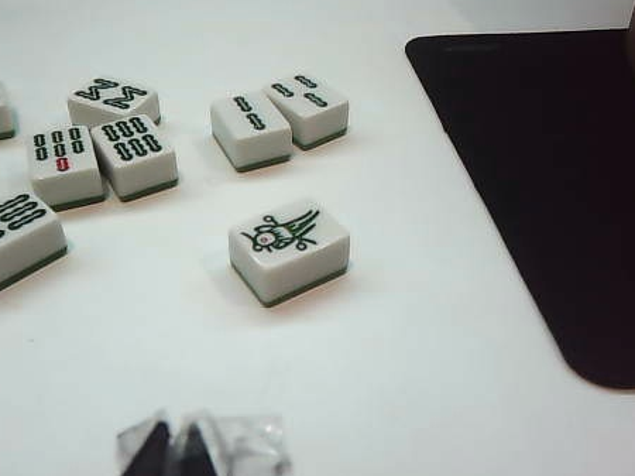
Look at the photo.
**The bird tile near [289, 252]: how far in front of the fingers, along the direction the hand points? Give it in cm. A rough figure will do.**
around 15 cm

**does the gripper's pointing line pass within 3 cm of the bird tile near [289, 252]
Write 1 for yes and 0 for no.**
0

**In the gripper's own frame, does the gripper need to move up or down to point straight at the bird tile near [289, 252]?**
down

